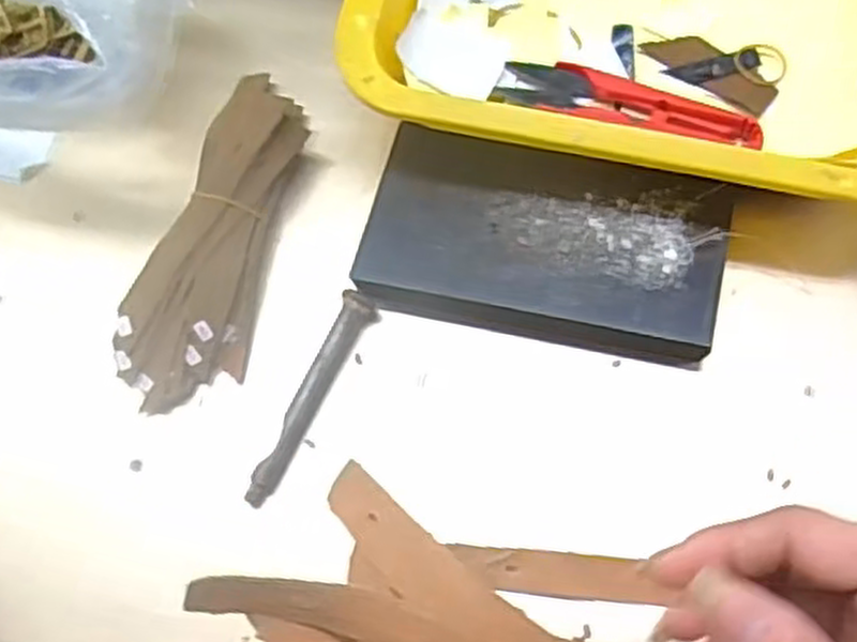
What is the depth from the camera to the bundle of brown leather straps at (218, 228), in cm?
37.4
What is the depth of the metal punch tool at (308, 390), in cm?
35.8
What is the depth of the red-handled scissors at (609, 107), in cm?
37.4
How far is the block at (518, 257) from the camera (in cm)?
37.4
